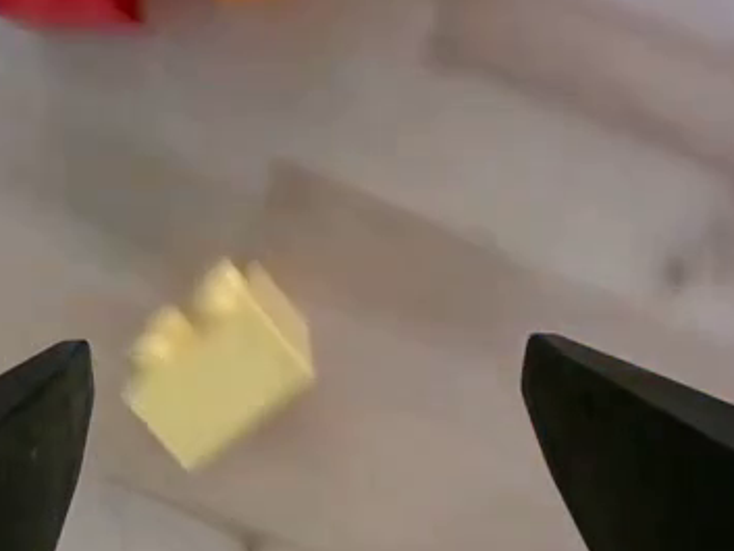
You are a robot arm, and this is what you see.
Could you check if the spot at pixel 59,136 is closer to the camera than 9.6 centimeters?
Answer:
nope
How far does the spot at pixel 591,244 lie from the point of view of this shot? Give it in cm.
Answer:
Close to 15.9 centimeters.
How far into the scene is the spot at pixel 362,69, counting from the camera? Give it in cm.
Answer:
Around 14.4 centimeters.
